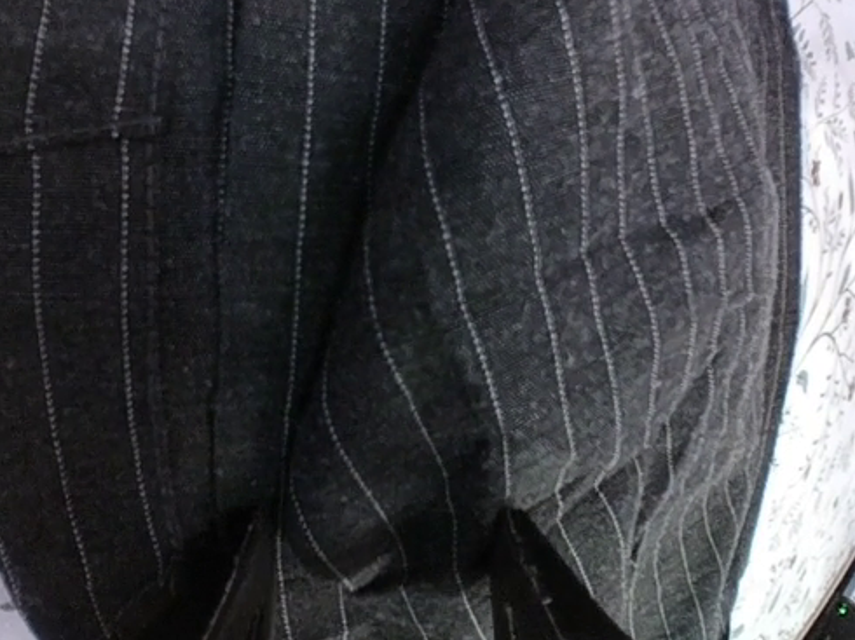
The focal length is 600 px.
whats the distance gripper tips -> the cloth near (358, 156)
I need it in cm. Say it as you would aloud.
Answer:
Six centimetres.
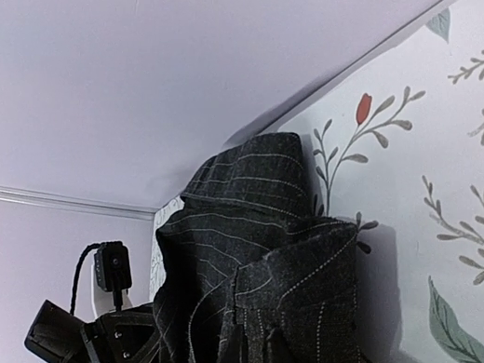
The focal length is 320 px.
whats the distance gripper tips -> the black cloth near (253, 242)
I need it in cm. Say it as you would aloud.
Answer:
Five centimetres.
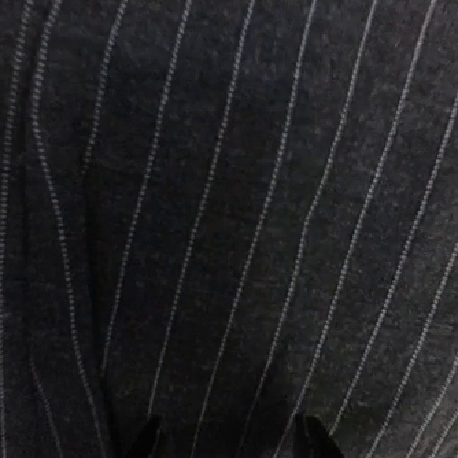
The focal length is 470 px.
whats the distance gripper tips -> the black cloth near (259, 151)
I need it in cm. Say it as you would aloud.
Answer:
Six centimetres.
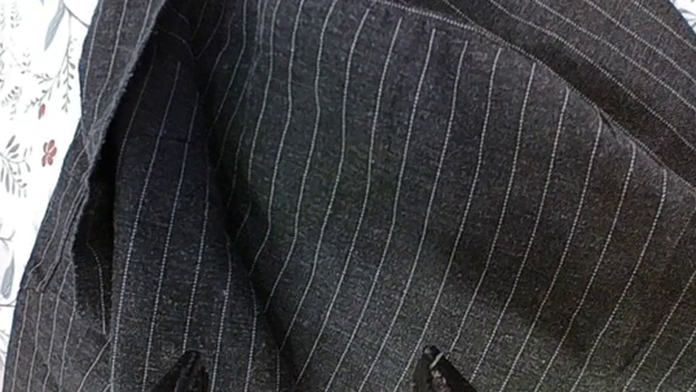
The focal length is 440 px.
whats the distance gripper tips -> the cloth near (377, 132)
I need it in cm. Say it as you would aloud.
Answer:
Seven centimetres.
